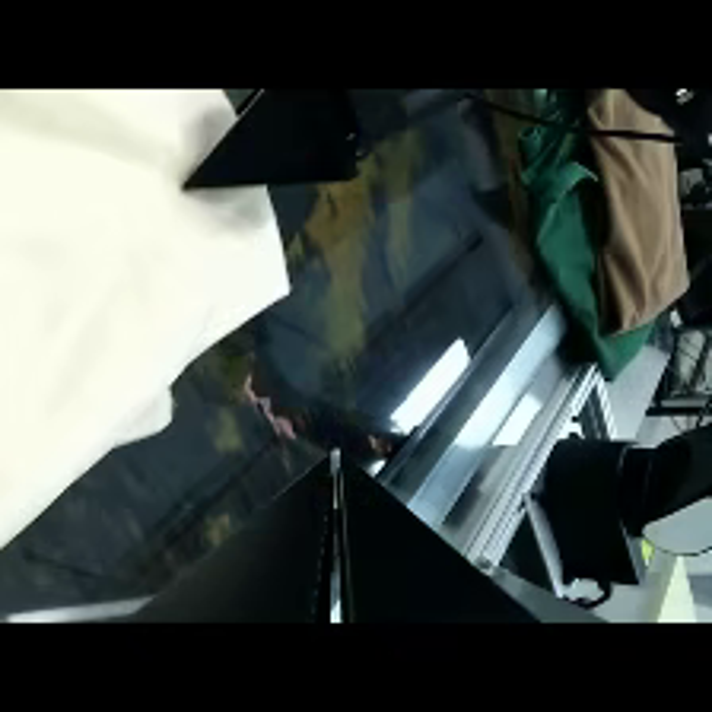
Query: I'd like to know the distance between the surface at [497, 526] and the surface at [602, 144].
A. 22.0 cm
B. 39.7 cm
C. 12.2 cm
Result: B. 39.7 cm
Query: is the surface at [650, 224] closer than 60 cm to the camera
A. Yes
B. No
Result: B. No
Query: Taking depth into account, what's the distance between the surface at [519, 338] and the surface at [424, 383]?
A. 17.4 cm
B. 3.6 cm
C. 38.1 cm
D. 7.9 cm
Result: A. 17.4 cm
